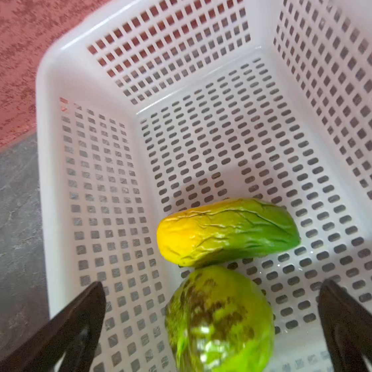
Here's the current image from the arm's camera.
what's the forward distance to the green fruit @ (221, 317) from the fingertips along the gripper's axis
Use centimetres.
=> 2.3
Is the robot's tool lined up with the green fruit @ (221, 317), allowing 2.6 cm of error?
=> no
